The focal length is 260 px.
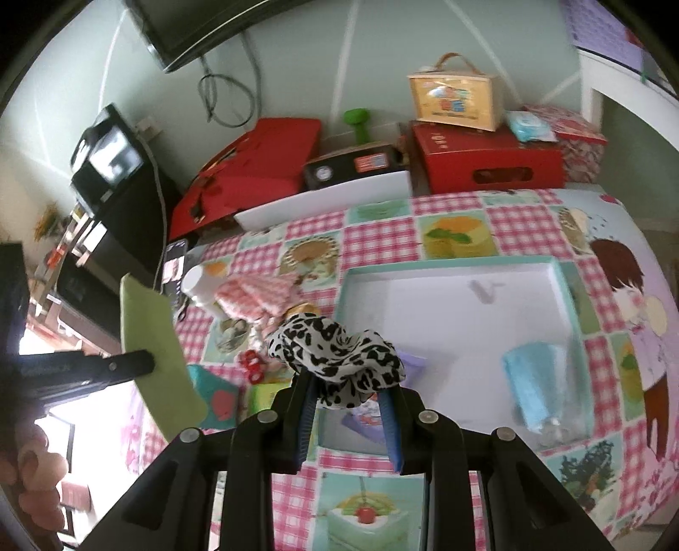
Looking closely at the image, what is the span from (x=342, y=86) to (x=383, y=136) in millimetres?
190

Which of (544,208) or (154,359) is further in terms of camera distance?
(544,208)

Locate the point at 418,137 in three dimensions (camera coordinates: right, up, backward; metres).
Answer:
(0.169, 0.369, -0.496)

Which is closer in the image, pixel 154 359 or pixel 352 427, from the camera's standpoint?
pixel 154 359

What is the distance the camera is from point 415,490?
20.4 cm

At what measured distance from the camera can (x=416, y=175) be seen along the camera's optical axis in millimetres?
545

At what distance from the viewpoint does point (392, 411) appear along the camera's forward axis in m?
0.080

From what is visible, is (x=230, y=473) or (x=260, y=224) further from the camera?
(x=260, y=224)

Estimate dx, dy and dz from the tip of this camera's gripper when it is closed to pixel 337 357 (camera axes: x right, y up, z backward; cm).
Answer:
(-0.4, 1.3, 2.8)

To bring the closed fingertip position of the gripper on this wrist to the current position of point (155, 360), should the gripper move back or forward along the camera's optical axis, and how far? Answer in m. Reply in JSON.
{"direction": "forward", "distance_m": 0.029}

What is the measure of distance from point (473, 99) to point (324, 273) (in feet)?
1.616

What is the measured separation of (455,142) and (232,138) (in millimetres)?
658

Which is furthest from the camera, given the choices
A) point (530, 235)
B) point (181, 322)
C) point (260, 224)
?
point (260, 224)

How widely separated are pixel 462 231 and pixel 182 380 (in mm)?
401

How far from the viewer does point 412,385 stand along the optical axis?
0.877ft

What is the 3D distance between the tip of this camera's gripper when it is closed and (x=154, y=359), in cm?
15.0

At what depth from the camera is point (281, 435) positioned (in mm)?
71

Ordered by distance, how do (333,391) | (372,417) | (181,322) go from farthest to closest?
(181,322) → (372,417) → (333,391)

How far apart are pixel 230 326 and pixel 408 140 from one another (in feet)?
2.007

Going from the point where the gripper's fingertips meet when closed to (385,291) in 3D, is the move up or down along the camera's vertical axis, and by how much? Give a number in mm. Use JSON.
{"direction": "up", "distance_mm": 46}

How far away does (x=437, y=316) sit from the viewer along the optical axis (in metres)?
0.302

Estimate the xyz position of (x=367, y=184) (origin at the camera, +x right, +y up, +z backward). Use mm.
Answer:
(44, 220, -469)

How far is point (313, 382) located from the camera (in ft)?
0.336

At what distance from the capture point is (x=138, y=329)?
155mm

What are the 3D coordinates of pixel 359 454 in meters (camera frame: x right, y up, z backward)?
(0.016, -0.169, -0.246)

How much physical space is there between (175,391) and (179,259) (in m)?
0.471

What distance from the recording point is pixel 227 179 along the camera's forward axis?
49.6 cm
